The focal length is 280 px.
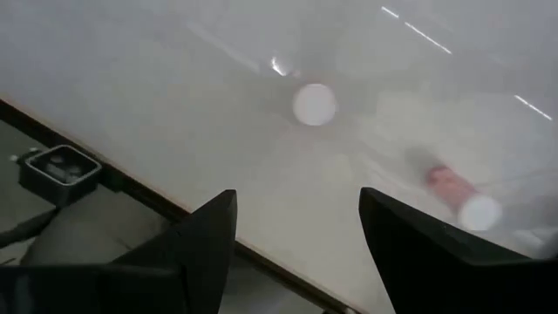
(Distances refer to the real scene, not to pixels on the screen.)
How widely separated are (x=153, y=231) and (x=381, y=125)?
25.9 cm

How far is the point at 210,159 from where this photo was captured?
0.273m

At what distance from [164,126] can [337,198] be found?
0.585 ft

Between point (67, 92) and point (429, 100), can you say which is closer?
point (429, 100)

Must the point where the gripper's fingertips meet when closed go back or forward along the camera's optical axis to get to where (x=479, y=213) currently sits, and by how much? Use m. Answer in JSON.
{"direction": "forward", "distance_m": 0.081}

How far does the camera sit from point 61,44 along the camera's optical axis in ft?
0.851

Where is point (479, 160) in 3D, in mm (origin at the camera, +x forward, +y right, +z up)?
(235, 168, -3)

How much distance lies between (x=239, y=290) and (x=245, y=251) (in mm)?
54

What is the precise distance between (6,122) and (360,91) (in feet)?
1.174

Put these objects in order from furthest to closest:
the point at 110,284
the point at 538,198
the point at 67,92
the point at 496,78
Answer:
the point at 67,92 → the point at 538,198 → the point at 496,78 → the point at 110,284

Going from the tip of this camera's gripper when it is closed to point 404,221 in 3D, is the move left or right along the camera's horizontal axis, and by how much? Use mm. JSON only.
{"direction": "right", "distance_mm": 23}

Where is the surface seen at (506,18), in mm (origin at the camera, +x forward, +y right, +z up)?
(199, 163, 99)

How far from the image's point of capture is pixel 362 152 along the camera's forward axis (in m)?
0.248

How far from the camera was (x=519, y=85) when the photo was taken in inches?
8.36

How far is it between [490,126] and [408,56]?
0.089 metres

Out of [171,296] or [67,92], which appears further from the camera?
[67,92]

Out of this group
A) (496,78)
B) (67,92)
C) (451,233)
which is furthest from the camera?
(67,92)

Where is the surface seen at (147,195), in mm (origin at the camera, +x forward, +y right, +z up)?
(296, -138, -41)

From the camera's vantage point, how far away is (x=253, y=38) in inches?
9.07

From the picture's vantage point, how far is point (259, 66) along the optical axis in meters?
0.237

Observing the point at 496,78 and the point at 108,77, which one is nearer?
the point at 496,78

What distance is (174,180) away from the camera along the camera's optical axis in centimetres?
28.7

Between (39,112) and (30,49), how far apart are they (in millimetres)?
60

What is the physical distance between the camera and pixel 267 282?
31.0 centimetres

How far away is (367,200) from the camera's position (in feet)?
0.321

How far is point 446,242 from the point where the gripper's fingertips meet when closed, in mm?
53

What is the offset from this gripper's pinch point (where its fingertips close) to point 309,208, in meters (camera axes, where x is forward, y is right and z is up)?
(0.165, 0.018, -0.031)
